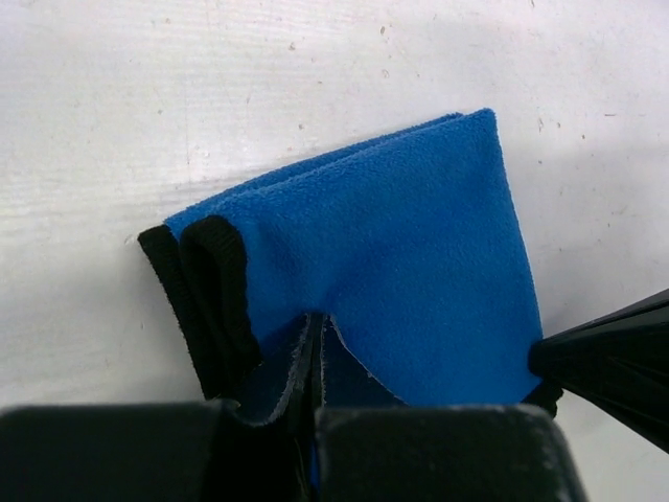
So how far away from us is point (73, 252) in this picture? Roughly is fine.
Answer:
123 millimeters
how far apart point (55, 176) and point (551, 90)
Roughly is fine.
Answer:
233 millimeters
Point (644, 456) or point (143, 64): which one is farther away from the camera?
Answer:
Point (644, 456)
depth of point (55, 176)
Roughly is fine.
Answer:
122 millimeters
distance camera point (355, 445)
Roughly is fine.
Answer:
32 millimeters
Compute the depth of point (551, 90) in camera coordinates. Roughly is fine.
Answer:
220 millimeters
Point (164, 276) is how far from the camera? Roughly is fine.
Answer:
129 millimeters
